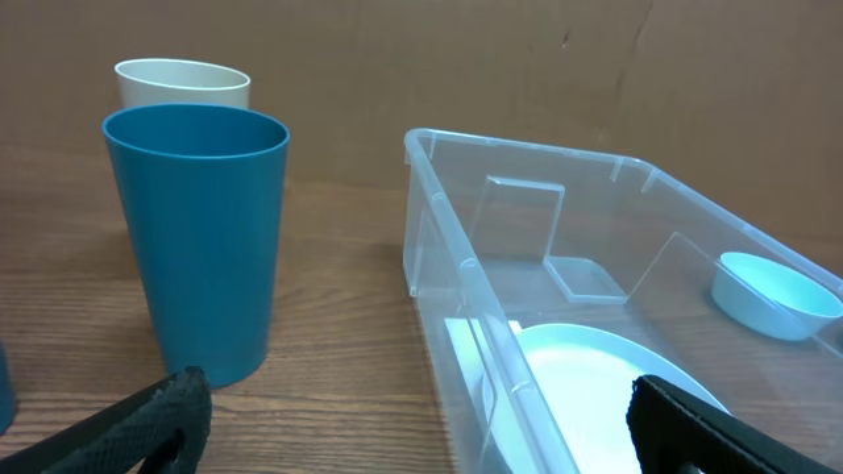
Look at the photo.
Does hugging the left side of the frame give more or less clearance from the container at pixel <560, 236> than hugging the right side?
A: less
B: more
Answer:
B
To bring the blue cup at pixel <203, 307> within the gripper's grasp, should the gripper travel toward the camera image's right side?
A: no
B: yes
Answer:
A
